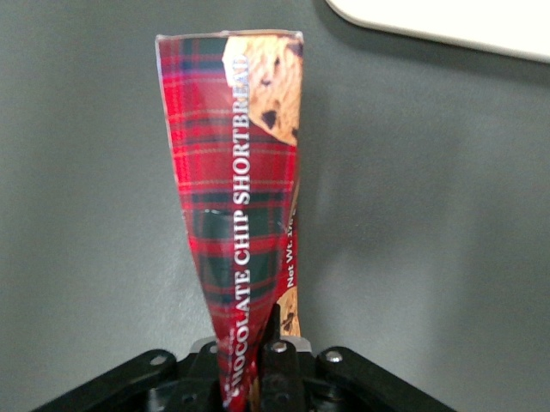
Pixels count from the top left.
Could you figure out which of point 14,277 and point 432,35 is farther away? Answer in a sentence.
Depth comparison of point 14,277 and point 432,35: the farther is point 14,277.

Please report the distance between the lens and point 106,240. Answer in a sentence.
In this image, the depth of point 106,240 is roughly 19.7 cm.

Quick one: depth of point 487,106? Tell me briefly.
The distance between the lens and point 487,106 is 17.8 cm.

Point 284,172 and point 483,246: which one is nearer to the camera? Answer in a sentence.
The nearer to the camera, of point 284,172 and point 483,246, is point 284,172.

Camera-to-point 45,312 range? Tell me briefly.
The picture puts point 45,312 at a depth of 20.2 cm.

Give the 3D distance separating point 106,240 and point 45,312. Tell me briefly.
As the crow flies, point 106,240 to point 45,312 is 6.1 cm.

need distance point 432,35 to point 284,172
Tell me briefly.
Going straight from point 432,35 to point 284,172 covers 13.8 cm.

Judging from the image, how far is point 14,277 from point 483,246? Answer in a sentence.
The direct distance between point 14,277 and point 483,246 works out to 27.6 cm.

